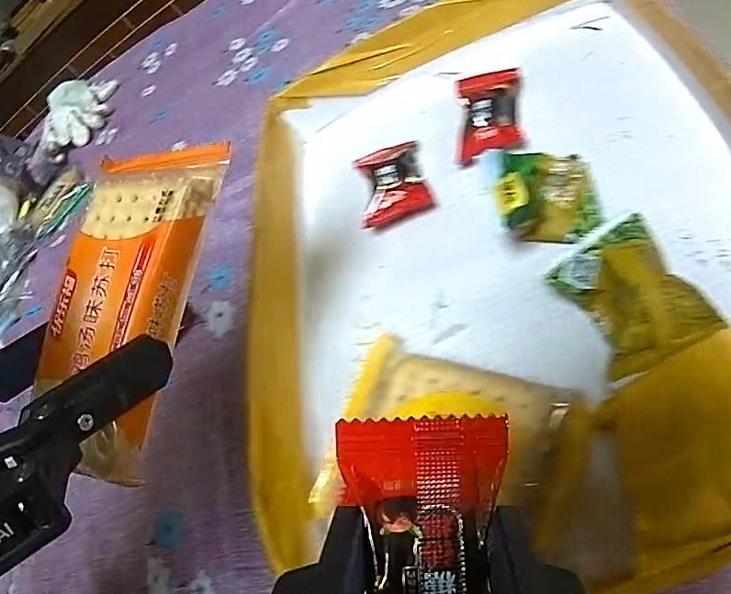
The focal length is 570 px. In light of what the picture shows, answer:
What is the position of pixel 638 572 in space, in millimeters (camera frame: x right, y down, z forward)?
(71, 71, 122)

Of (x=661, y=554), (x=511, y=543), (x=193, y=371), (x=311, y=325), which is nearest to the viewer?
(x=511, y=543)

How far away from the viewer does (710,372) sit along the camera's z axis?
0.14m

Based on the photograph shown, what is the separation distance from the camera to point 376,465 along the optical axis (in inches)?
4.72

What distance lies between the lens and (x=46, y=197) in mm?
584

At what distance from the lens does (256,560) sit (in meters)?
0.24

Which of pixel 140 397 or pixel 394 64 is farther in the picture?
pixel 394 64

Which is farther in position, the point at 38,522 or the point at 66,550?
the point at 66,550

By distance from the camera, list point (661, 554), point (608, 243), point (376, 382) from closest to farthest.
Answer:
point (661, 554) → point (608, 243) → point (376, 382)

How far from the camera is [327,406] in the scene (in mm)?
260

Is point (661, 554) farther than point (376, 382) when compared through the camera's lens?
No

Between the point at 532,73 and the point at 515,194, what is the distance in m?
0.12

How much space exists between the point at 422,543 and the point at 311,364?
0.549ft

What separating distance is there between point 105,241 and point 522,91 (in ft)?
0.75

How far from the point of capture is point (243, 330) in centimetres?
31.9

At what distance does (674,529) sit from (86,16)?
144.3cm

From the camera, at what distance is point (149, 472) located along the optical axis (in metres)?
0.31

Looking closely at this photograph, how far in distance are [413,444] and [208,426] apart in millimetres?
205

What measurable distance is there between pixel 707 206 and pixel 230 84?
0.43 metres

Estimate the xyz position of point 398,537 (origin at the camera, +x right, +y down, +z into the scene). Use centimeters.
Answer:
(0.6, 5.1, 11.2)

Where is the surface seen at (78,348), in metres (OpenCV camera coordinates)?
(-0.104, 0.015, 0.184)

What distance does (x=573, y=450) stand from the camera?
0.586ft

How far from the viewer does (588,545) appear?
165 mm
